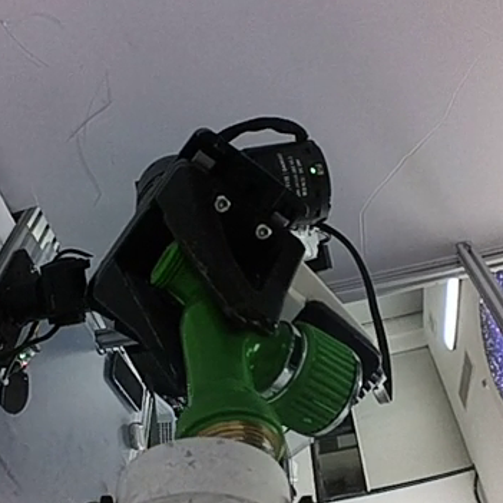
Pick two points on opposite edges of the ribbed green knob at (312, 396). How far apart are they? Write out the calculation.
Actual size ~ 3.5 cm
Endpoints: (299, 431), (335, 339)
Apparent size = sqrt((335 - 299)**2 + (431 - 339)**2) = 99 px
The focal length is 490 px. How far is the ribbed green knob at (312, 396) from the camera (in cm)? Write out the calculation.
Distance from the camera = focal length * actual size / apparent size = 490 * 3.5 / 99 = 17.3 cm
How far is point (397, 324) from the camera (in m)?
5.946
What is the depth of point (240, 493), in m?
0.081
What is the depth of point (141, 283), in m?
0.189
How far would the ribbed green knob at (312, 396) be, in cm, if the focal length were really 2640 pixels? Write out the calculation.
Distance from the camera = focal length * actual size / apparent size = 2640 * 3.5 / 99 = 93.3 cm
